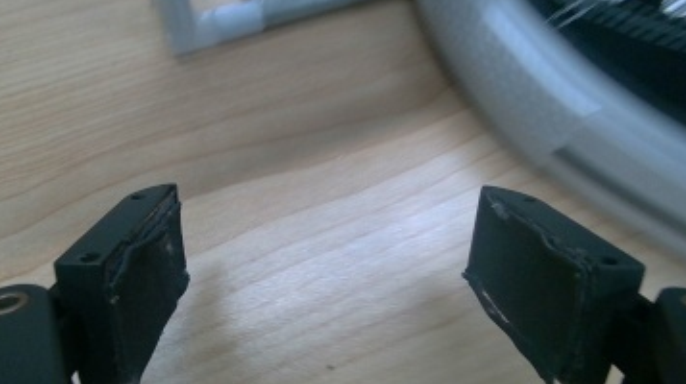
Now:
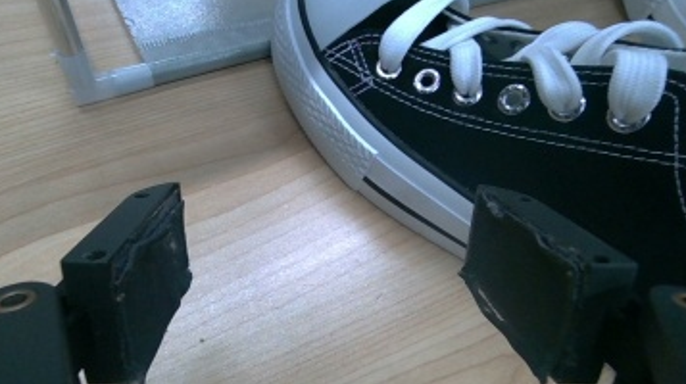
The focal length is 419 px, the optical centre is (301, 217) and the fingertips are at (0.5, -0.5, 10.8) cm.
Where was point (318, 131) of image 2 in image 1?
[484, 86]
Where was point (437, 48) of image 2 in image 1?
out of view
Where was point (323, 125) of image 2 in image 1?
[496, 78]
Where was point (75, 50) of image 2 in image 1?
out of view
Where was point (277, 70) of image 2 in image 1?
[424, 7]
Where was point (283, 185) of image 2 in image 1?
[433, 158]
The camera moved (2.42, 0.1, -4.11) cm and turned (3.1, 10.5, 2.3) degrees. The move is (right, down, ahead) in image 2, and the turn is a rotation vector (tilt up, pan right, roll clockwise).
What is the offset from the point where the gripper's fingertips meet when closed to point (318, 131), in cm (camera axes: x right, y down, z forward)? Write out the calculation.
Match in image 1: (484, 86)
Lens distortion: small
Corrected for the turn = (484, 86) rotated by (-3.1, -10.5, -2.3) degrees = (392, 112)
Parallax in x = 392 - 318 = 74 px
Pixels from centre = 392 - 301 = 91 px
Depth = (focal length * move right - pixels from centre * move ahead) / parallax = (419 * 2.42 - 91 * (-4.11)) / 74 = (1013.98 - (-374.01)) / 74 = 1387.99 / 74 = 18.8 cm
Right of the camera = (x - centre x) * depth / focal length = (318 - 301) * 18.8 / 419 = 0.8 cm
Down from the camera = (y - centre y) * depth / focal length = (131 - 217) * 18.8 / 419 = -3.9 cm
Offset = (right, down, depth) - fingertips = (0.8, -3.9, 18.8) - (0.5, -0.5, 10.8) = (0.3, -3.4, 8.0) cm
Between the fingers? no
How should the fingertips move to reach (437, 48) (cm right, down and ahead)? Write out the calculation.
Match in image 1: out of view, so can't triangulate
Depth by eye ~ 16.0 cm
Right of the camera = (x - centre x) * depth / focal length = (437 - 301) * 16.0 / 419 = 5.2 cm
Down from the camera = (y - centre y) * depth / focal length = (48 - 217) * 16.0 / 419 = -6.5 cm
Offset = (right, down, depth) - fingertips = (5.2, -6.5, 16.0) - (0.5, -0.5, 10.8) = (4.7, -6.0, 5.2) cm
Between the fingers? no
